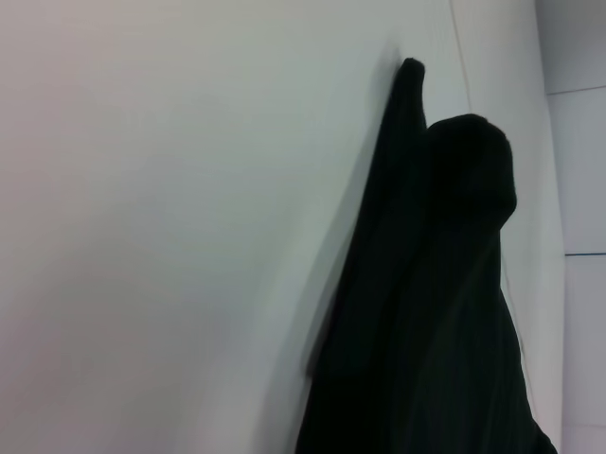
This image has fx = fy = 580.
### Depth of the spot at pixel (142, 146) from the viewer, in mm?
130 millimeters

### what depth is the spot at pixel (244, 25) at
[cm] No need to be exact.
17 centimeters

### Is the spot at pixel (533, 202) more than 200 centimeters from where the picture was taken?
Nope

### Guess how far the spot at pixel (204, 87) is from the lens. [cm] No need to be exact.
15 centimeters

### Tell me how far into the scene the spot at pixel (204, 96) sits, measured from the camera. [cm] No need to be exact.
15 centimeters

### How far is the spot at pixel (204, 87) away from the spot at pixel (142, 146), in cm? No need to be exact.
3 centimeters

